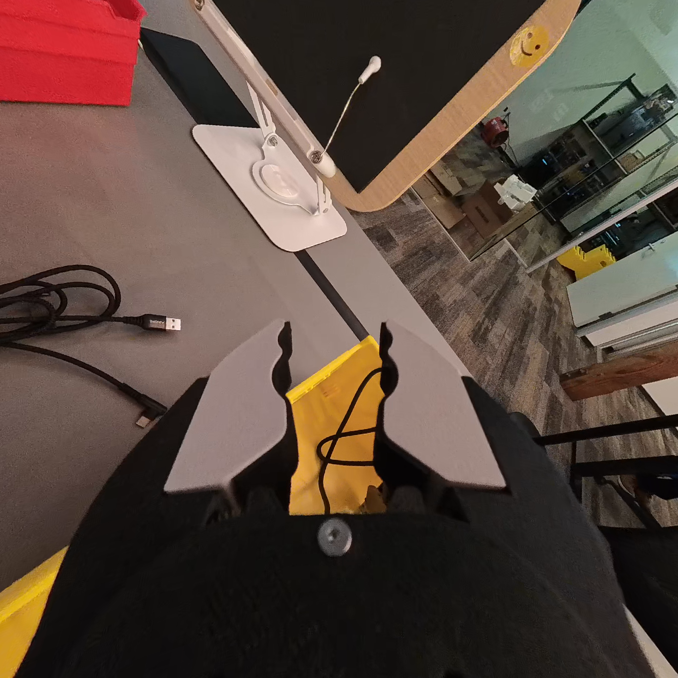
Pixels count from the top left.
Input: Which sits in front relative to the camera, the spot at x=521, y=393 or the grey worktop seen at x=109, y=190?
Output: grey worktop seen at x=109, y=190
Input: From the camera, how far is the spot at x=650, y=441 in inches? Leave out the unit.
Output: 123.6
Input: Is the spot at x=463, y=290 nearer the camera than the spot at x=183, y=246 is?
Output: No.
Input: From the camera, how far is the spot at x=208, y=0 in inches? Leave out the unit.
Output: 10.9
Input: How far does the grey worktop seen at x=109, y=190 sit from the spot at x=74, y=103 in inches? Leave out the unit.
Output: 4.7
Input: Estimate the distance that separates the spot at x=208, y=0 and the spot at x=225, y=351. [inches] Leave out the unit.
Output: 13.5
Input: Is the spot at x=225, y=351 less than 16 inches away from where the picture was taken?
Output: Yes.
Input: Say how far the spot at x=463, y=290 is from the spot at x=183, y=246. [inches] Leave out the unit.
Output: 90.3
